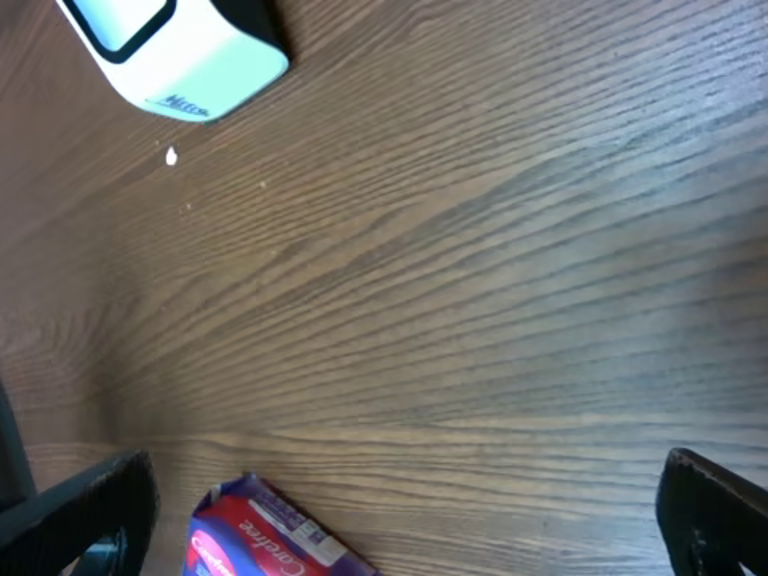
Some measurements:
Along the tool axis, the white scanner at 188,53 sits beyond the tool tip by twenty-one centimetres.
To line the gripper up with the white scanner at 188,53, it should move eleven centimetres left and seven centimetres up.
